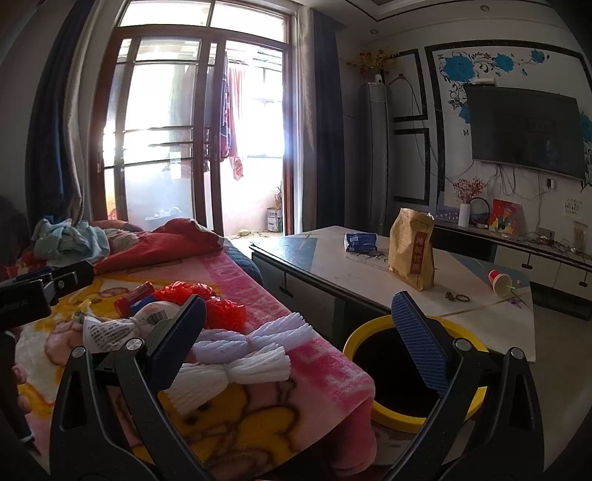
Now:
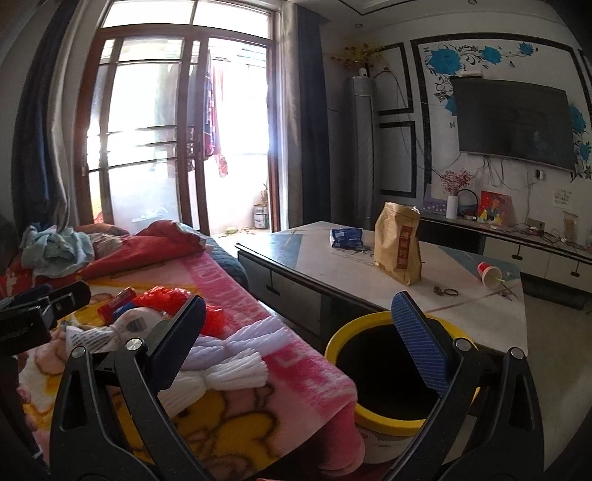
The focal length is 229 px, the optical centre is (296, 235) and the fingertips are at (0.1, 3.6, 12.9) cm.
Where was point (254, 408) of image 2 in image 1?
[276, 402]
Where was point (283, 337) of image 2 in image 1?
[306, 333]
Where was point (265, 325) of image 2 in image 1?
[288, 322]
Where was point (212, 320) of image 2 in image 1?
[235, 316]
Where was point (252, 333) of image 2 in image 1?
[275, 329]
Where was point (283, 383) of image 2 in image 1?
[305, 378]
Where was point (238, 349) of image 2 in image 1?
[262, 343]
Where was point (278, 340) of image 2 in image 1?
[301, 336]
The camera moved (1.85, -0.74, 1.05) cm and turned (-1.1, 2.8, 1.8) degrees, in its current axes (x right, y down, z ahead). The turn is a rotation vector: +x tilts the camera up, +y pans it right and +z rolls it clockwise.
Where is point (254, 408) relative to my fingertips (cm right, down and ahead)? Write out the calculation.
Same point in image 1: (276, 402)
Lens distortion: too large to triangulate
Depth: about 18.0 cm
Right of the camera: about -4.2 cm
Down from the camera: about 17.6 cm
From the fingertips = (right, down, depth) - fingertips = (-4.2, 17.6, 18.0) - (0.1, 3.6, 12.9) = (-4.3, 14.0, 5.1) cm
Between the fingers? no
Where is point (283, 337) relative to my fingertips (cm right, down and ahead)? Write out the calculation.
Same point in image 1: (306, 333)
Lens distortion: too large to triangulate
Depth: about 25.4 cm
Right of the camera: about -1.5 cm
Down from the camera: about 12.2 cm
From the fingertips = (right, down, depth) - fingertips = (-1.5, 12.2, 25.4) - (0.1, 3.6, 12.9) = (-1.6, 8.6, 12.5) cm
Between the fingers? no
